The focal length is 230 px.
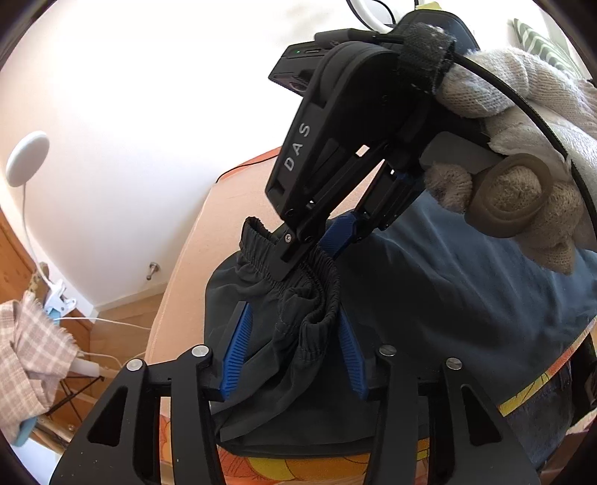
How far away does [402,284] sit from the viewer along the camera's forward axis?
0.497 feet

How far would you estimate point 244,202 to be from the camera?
0.369m

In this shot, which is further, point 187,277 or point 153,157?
point 153,157

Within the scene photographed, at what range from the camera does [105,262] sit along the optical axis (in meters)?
0.781

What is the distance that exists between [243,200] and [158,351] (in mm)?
273

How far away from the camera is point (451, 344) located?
108 mm

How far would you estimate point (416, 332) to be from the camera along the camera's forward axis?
0.123 meters

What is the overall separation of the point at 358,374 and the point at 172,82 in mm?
697

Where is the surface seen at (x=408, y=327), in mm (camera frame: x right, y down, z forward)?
(73, 52, 128)

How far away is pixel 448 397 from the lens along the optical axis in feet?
0.146

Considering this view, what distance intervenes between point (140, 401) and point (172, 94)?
0.674 m

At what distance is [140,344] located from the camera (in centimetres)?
68.9

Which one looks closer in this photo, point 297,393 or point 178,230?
point 297,393

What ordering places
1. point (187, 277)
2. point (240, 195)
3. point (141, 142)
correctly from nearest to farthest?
point (187, 277) < point (240, 195) < point (141, 142)

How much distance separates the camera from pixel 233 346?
8.1cm

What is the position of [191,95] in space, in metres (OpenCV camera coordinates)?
(-0.274, -0.399, 0.464)

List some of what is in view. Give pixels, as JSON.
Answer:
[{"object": "orange patterned sheet", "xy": [261, 466]}]

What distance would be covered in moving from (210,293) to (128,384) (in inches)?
6.18
